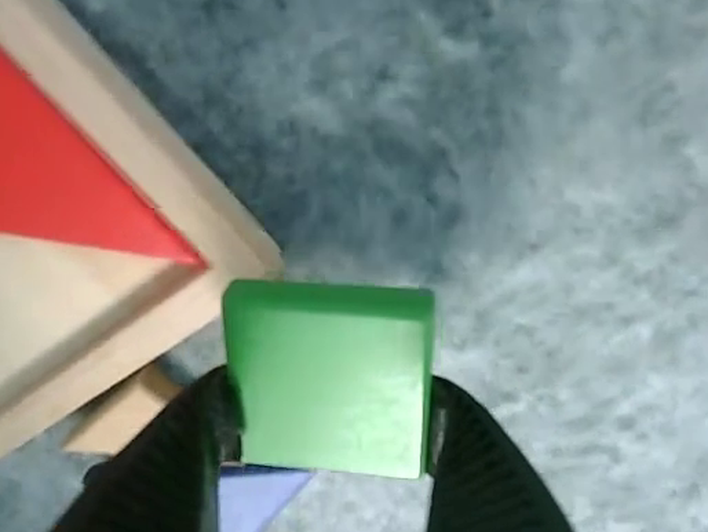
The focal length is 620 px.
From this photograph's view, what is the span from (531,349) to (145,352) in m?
0.086

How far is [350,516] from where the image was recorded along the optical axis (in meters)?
0.173

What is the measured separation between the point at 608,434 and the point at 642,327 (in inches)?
1.24

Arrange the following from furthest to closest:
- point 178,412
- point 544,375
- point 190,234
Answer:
point 544,375
point 190,234
point 178,412

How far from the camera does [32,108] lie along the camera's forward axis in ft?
0.365

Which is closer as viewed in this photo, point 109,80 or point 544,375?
point 109,80

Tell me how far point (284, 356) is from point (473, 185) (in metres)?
0.049

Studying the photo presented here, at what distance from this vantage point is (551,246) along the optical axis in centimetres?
12.6

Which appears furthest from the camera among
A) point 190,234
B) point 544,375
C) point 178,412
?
point 544,375

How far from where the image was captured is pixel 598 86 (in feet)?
0.360

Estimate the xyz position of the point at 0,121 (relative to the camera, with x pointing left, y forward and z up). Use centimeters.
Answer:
(6.4, 11.3, 2.6)

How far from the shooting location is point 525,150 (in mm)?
117

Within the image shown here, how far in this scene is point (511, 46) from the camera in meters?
0.108

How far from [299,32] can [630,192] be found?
6.8cm

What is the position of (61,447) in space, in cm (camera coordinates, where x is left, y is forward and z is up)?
(7.5, 15.9, -4.7)

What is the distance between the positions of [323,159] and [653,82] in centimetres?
6.0

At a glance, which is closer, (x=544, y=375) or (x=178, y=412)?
(x=178, y=412)

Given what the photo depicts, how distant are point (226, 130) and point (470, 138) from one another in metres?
0.046

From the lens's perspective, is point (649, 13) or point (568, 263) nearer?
point (649, 13)

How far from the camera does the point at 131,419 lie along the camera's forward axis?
0.149m

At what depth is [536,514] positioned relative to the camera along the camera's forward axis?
8.5 centimetres

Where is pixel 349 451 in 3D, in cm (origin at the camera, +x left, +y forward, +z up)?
(0.1, 11.2, -3.4)

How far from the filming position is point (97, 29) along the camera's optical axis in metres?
0.112
